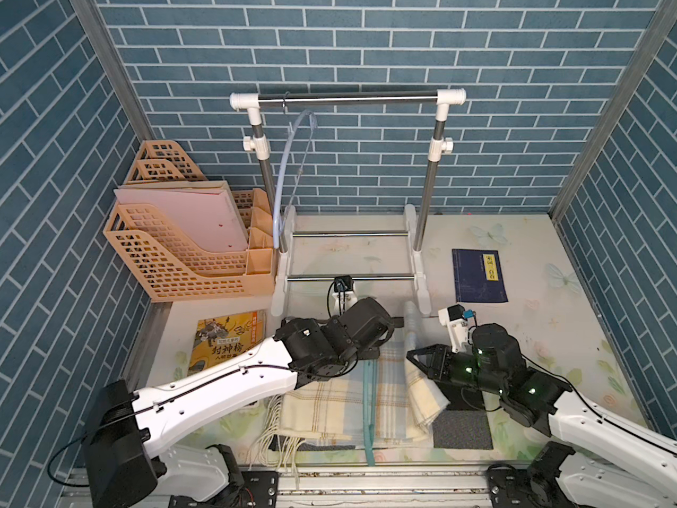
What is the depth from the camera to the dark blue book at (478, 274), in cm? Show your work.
Edge pixels: (453, 274), (504, 274)
Actual size: about 13.7 cm
Size in pixels = 504 - 453 = 51 px
Focal length: about 390 px
Depth = focal length * actual size / size in pixels = 390 * 13.7 / 51 = 104.8 cm
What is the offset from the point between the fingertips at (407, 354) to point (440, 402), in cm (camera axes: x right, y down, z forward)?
5.7, 8.1, -4.0
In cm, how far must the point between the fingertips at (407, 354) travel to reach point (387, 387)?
12.1
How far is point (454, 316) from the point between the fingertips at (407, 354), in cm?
12.6
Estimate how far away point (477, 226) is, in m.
1.216
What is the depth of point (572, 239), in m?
1.201
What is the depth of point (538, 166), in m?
1.143
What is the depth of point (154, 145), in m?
1.041
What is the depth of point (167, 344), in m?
0.956
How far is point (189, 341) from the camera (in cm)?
96.5
